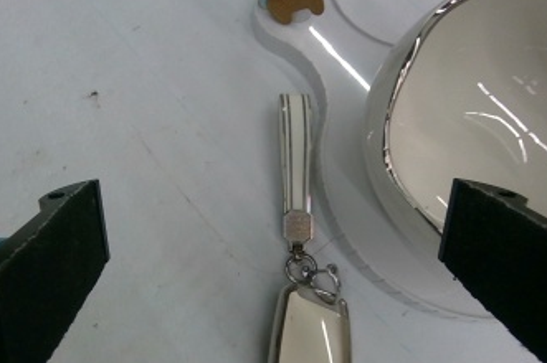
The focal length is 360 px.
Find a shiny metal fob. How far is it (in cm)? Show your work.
Location: (311, 340)
Opposite edges: (273, 330), (349, 330)
Apparent span = 349 - 273 = 76 px
Physical span ≈ 4.0 cm
Depth = focal length × physical span / apparent span = 360 × 4.0 / 76 = 18.9 cm
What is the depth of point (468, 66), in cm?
18.3
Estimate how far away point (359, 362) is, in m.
0.186
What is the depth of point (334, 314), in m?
0.186
